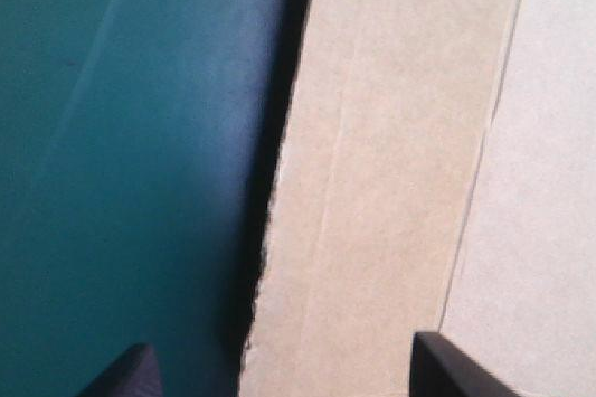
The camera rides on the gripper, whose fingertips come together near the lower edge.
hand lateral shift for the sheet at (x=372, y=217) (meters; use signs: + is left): -0.037
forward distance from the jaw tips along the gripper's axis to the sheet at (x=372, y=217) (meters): 0.109
